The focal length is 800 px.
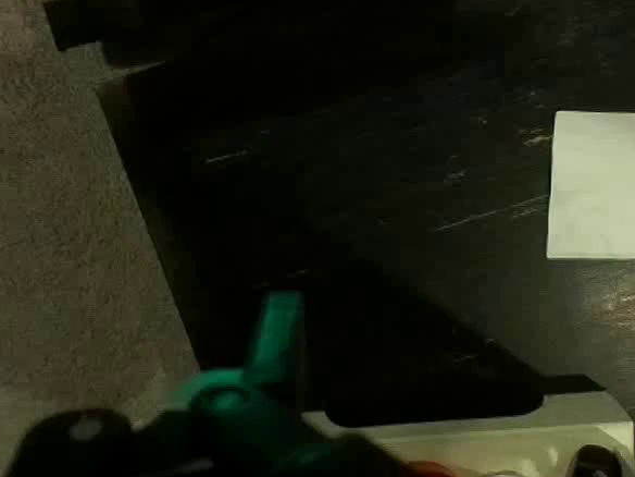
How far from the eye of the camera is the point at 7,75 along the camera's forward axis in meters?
1.29

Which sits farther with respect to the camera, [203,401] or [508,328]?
[508,328]

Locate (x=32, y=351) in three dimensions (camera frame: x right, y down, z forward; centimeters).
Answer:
(-48.3, 19.2, 139.8)

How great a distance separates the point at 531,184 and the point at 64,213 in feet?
3.00

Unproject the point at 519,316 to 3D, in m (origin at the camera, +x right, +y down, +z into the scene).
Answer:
(0.170, 0.066, 0.661)

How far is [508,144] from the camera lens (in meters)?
0.63

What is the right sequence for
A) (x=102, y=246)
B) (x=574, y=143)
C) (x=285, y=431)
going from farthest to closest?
1. (x=102, y=246)
2. (x=574, y=143)
3. (x=285, y=431)

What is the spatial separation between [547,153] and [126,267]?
89.0 centimetres

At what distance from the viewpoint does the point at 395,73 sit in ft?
2.06

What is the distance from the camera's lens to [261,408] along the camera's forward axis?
0.12 meters

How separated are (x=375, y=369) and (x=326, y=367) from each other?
0.04m

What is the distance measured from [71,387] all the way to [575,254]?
1.02 meters

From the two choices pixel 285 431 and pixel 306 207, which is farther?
pixel 306 207

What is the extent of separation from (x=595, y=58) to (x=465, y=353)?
0.26 m

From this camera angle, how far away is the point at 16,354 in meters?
1.40

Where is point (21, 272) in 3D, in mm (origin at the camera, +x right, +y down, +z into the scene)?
(-491, 57, 1367)

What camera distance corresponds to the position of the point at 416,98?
63.2 centimetres

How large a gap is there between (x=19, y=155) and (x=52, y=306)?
0.26 metres

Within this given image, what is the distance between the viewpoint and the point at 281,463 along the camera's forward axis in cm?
9.7

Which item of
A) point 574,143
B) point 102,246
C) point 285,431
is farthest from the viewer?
point 102,246

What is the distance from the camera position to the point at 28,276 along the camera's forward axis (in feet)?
4.49

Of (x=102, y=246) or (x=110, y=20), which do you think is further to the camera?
(x=102, y=246)

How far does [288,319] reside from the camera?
147 mm
